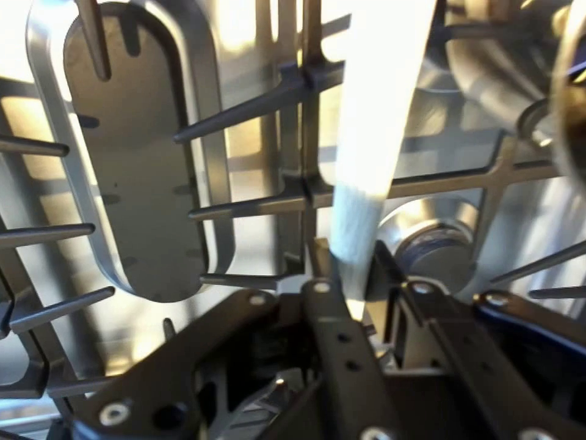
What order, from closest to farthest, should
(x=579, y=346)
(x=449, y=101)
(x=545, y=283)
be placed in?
(x=579, y=346) → (x=449, y=101) → (x=545, y=283)

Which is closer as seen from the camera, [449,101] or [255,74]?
[255,74]

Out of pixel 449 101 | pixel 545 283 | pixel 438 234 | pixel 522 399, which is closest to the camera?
pixel 522 399

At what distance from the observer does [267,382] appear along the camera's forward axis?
12.2cm

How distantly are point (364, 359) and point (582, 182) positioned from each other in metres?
0.142

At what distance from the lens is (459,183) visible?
310 mm

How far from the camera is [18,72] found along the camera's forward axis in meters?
0.282

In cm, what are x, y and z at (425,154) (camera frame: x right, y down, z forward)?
(11.0, -5.5, 38.2)

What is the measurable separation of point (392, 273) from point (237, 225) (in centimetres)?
24.8

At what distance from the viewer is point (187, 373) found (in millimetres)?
91

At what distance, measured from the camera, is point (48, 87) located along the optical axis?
0.942 feet

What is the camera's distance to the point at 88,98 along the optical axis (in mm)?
269

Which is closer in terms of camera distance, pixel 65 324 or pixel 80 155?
pixel 80 155

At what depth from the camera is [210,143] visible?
325 millimetres

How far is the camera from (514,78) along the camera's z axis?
0.253 metres

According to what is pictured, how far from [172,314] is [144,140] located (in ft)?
0.663

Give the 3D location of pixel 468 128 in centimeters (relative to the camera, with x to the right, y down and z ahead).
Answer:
(14.2, -7.4, 37.6)

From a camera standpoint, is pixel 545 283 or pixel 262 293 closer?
pixel 262 293

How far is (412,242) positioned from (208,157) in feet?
0.656

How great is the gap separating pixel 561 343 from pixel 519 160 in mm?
240

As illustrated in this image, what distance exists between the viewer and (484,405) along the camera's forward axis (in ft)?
0.257

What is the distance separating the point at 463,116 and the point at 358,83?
27.6cm

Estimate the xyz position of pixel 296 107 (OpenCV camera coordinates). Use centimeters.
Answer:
(0.2, -7.0, 27.8)
